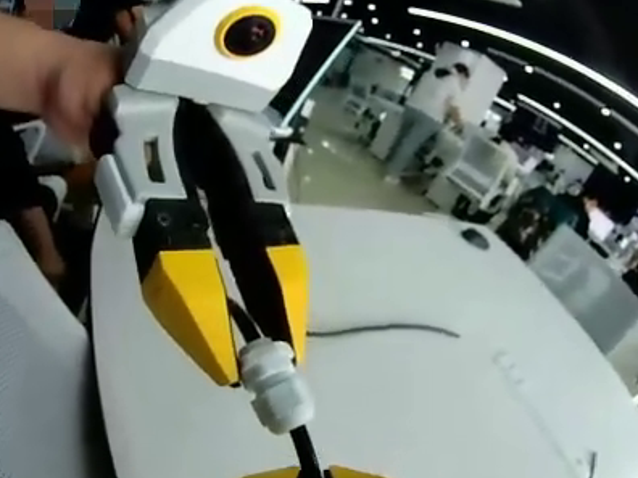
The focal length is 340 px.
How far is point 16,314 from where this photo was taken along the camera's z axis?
191 millimetres

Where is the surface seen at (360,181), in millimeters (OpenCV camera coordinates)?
(414, -594, 3415)

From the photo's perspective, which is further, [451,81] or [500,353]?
[451,81]

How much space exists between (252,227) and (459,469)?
37.5cm

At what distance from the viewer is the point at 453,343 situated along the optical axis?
0.508m

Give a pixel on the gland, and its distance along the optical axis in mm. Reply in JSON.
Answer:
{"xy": [274, 383], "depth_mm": 102}

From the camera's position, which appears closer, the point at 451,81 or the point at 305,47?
the point at 305,47

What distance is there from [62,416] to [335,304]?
37.7 cm

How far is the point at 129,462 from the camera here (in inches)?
8.11

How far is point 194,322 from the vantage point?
0.099 m

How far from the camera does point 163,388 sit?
0.919 feet

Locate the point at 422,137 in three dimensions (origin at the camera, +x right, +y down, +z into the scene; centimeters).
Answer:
(110.2, -111.8, 344.1)

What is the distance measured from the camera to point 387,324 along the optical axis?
48.7cm

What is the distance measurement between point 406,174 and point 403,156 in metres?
0.426

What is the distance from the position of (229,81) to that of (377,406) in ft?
1.166

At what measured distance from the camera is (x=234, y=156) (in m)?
0.147

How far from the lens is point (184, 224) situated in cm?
11.0

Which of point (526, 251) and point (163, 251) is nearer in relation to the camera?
point (163, 251)

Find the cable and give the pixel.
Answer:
(303, 459)
